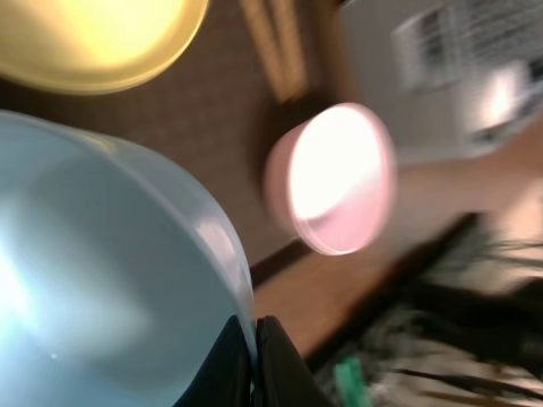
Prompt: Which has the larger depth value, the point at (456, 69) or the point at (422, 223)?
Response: the point at (422, 223)

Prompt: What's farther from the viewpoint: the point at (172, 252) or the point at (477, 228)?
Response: the point at (477, 228)

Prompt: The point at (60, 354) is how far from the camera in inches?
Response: 5.2 in

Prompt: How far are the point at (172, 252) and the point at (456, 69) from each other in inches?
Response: 11.6 in

